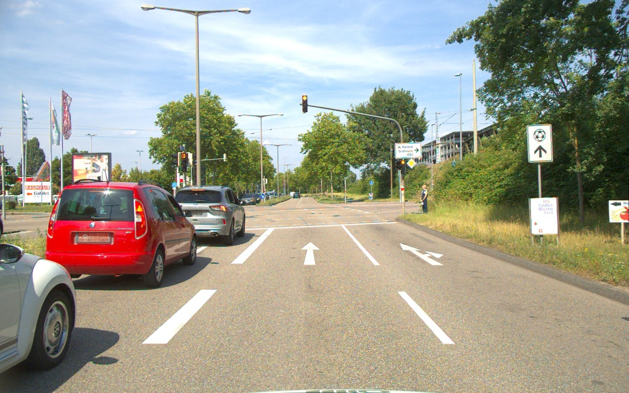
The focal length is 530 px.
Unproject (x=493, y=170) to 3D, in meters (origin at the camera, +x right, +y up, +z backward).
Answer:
(9.62, 1.22, -29.31)

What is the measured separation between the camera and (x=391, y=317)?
6.50m

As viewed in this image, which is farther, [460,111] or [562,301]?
[460,111]

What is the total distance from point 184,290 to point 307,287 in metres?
1.93

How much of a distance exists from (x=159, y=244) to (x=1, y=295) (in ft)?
14.9

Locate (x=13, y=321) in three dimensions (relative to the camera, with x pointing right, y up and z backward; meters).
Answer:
(-2.26, -0.90, -3.91)

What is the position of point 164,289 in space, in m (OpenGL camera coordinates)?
(-2.44, -1.43, -8.32)

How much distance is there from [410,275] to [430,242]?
678cm

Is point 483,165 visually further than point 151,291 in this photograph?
Yes

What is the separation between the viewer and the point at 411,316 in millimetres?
6591

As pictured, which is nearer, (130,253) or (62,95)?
(130,253)

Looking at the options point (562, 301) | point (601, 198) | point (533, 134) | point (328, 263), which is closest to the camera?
point (562, 301)

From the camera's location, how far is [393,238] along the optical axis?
1760 centimetres

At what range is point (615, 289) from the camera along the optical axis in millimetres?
7878

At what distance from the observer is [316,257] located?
1251 cm

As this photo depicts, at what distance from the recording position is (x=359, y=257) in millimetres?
12575

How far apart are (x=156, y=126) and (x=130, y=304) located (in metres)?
60.0

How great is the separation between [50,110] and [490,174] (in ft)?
169

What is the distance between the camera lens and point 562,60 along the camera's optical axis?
13346mm

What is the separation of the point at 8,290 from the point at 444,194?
30668mm

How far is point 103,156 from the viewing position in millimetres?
51057

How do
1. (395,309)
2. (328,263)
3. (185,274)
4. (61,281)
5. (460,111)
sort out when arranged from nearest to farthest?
1. (61,281)
2. (395,309)
3. (185,274)
4. (328,263)
5. (460,111)

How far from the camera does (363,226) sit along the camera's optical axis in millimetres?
22965
